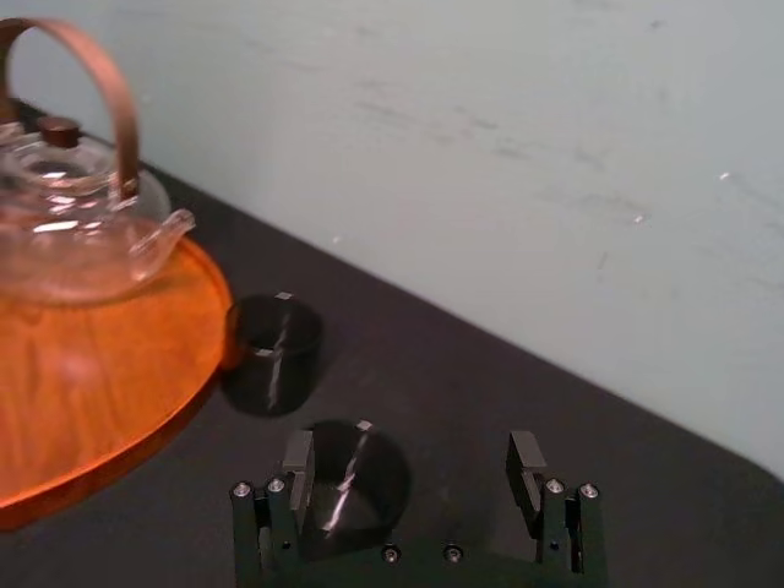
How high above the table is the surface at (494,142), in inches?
Its height is 6.6 inches.

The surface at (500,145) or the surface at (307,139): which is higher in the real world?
It's the surface at (500,145).

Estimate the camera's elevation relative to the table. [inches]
The camera is at 10.3 inches.

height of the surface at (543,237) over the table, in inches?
Its height is 4.2 inches.

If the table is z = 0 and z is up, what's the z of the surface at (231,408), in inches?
Its height is 0.0 inches.

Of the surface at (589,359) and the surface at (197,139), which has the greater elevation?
The surface at (197,139) is higher.

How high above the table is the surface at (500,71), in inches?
It's 8.7 inches up.

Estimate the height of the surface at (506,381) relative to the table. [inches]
Its height is 0.0 inches.

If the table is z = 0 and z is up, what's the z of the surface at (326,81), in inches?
It's 6.6 inches up.

